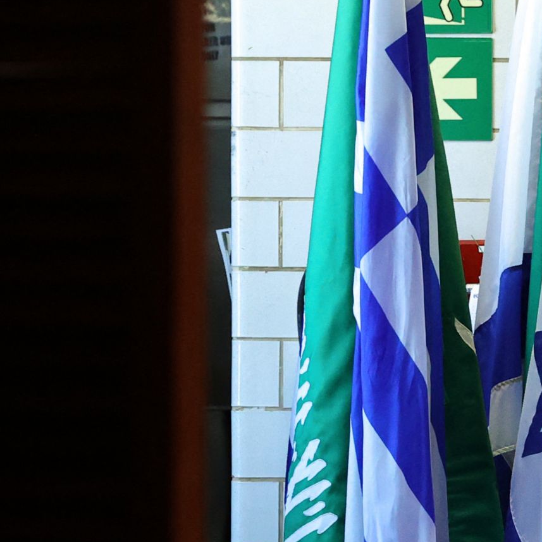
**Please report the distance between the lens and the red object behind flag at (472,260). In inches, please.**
88.0 in

